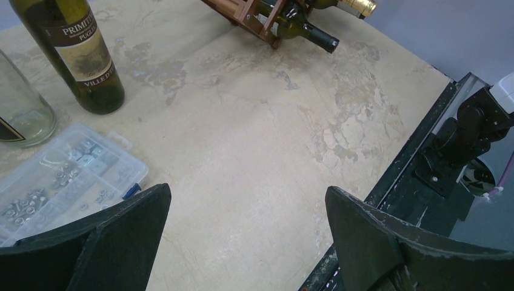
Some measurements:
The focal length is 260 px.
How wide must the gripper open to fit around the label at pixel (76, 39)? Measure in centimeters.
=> roughly 5.6cm
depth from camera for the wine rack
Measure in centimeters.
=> roughly 38.2cm
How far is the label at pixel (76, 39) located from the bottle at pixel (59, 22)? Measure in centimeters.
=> roughly 2.4cm
